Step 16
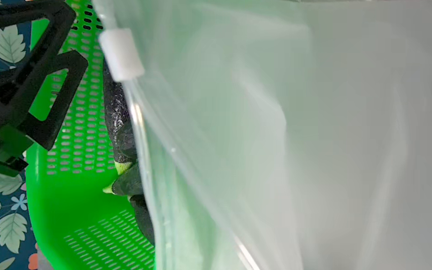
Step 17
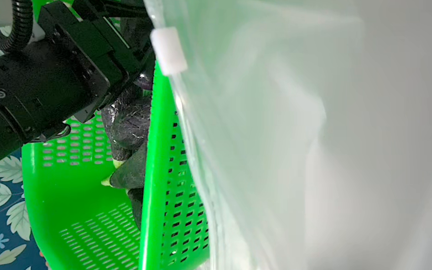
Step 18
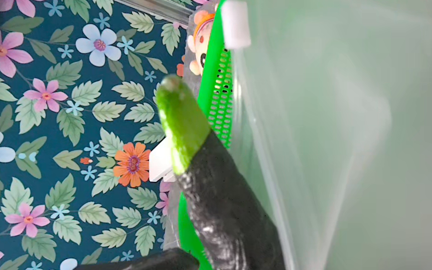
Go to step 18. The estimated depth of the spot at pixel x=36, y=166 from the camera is seventy-six centimetres.
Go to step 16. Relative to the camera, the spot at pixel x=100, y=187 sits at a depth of forty-three centimetres.
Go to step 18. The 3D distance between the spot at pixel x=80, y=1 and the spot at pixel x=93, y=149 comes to thirty-one centimetres.
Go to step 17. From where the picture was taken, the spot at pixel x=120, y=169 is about thirty-six centimetres away.
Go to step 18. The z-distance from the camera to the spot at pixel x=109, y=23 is eighty-one centimetres.
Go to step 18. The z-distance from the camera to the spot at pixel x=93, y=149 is eighty-one centimetres.
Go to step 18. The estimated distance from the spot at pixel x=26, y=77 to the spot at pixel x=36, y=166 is seventeen centimetres.
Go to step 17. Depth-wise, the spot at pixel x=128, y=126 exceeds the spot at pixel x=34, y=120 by ten centimetres.
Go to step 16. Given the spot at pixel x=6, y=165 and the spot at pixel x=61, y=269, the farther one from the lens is the spot at pixel x=61, y=269.
